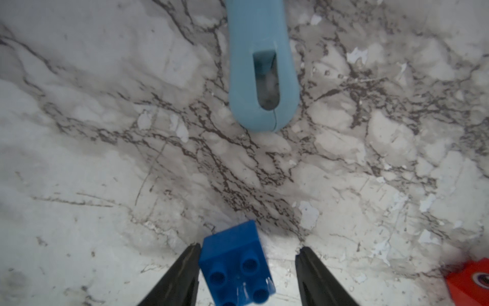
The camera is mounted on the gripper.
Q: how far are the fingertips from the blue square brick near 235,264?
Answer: 1.5 centimeters.
